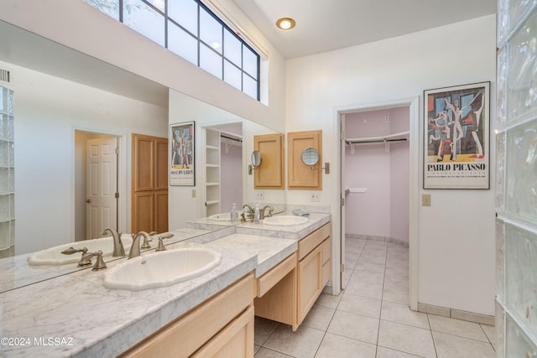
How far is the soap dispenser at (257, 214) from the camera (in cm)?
223.2
